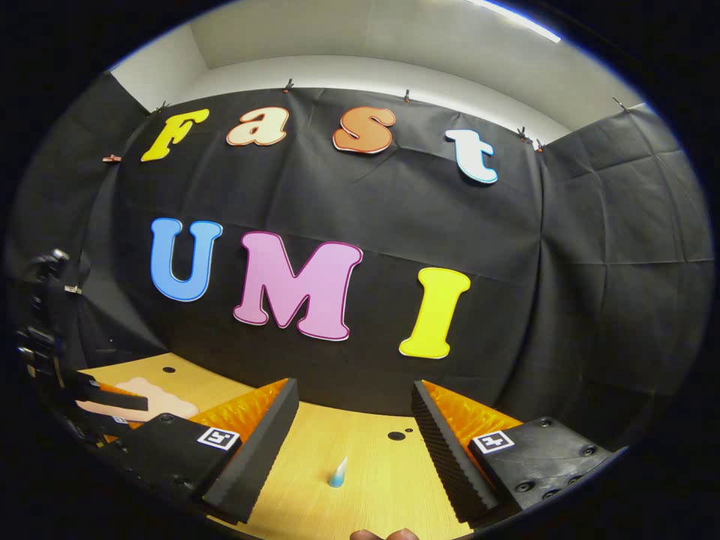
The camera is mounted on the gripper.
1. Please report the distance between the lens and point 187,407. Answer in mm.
roughly 459 mm
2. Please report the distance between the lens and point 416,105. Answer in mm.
roughly 719 mm
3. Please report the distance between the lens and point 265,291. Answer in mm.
roughly 670 mm
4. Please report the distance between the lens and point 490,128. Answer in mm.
roughly 725 mm
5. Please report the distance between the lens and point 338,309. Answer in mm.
roughly 664 mm
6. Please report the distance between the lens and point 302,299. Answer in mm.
roughly 666 mm
